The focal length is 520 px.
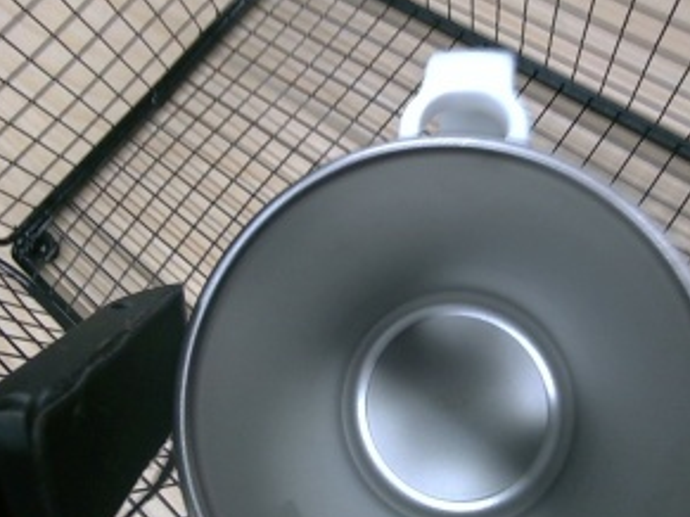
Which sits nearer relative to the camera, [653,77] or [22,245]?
[653,77]

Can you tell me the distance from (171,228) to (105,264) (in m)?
0.033

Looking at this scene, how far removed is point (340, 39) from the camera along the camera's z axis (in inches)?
9.61

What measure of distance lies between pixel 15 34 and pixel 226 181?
16.2 centimetres

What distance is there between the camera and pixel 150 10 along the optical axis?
278mm

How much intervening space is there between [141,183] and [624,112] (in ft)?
0.686

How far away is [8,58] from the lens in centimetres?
29.1

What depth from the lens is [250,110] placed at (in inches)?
9.57

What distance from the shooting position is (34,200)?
10.00 inches

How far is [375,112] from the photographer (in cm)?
22.7

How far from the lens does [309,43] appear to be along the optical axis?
0.811ft

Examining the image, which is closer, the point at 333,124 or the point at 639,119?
the point at 639,119

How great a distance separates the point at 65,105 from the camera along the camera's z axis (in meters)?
0.269

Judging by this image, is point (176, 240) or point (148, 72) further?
point (148, 72)

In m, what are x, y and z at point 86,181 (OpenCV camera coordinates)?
(-0.119, -0.036, 0.251)

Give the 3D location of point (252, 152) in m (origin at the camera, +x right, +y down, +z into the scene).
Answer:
(-0.040, -0.047, 0.235)

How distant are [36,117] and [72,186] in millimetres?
50
